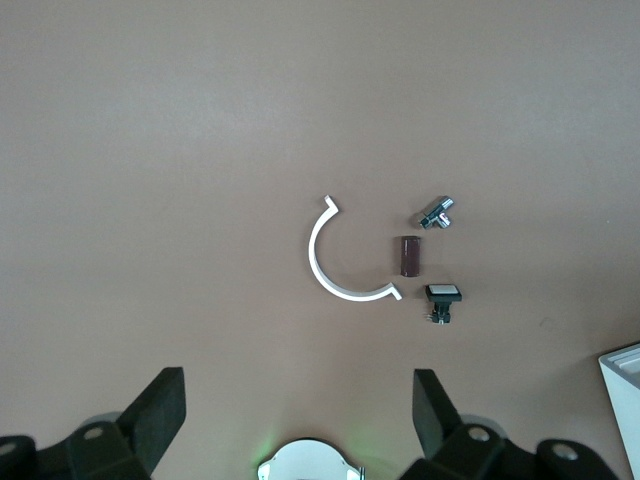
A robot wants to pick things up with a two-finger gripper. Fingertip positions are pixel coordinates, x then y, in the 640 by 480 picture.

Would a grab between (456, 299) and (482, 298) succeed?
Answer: No

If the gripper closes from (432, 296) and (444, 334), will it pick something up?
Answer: No

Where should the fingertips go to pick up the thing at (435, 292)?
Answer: [[420, 283], [458, 316]]

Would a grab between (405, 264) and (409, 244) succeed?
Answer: No

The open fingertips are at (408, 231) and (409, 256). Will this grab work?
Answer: No

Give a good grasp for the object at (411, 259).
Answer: [[394, 254], [423, 255]]

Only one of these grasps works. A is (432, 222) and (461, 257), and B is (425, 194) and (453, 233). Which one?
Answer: B

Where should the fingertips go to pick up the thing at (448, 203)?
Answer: [[426, 202], [449, 229]]

